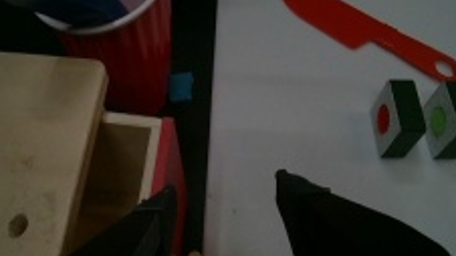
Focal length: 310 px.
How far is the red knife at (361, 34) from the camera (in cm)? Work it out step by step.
True span ~ 3.2 cm
Edge pixels: (354, 48), (371, 16)
Span in the image = sqrt((371 - 354)**2 + (48 - 16)**2) = 36 px
Distance from the camera = focal length * true span / span in the image = 310 * 3.2 / 36 = 27.6 cm
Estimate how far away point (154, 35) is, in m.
0.20
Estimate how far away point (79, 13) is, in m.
0.15
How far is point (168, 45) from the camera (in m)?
0.22
